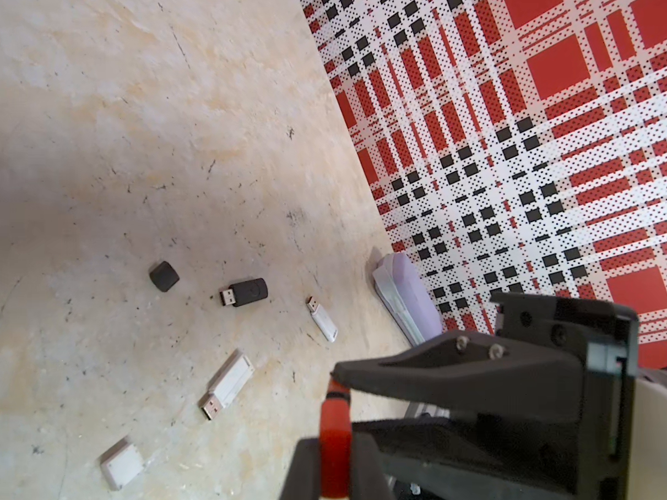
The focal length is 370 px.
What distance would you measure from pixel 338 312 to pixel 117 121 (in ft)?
0.977

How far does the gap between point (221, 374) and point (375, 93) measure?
0.591 m

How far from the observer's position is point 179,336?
273 millimetres

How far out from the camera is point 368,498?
7.2cm

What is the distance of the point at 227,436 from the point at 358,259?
31.7cm

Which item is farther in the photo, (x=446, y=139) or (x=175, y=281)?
(x=446, y=139)

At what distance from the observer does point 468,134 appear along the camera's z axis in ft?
2.173

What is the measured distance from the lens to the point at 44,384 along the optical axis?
19.9cm

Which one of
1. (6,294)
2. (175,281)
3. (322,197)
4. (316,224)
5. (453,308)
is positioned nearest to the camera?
(6,294)

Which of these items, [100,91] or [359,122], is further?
[359,122]

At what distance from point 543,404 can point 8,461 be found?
23.7 cm

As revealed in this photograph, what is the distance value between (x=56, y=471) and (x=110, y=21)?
30.6cm

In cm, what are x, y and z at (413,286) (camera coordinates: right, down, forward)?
(12.3, 5.2, 57.2)

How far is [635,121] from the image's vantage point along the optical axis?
561 mm

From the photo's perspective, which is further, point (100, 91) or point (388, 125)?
point (388, 125)

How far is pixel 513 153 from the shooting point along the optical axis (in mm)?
638

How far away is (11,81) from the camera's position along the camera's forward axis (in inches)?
8.94

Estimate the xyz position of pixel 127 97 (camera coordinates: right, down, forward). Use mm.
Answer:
(-164, -114, 295)

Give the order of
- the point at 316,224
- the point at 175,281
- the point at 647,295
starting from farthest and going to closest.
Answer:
the point at 647,295
the point at 316,224
the point at 175,281

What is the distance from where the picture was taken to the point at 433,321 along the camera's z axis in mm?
611

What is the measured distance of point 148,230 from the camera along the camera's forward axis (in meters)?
0.276

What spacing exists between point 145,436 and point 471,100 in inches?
25.71

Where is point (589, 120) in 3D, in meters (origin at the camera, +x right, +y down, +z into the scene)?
(0.403, -0.192, 0.584)
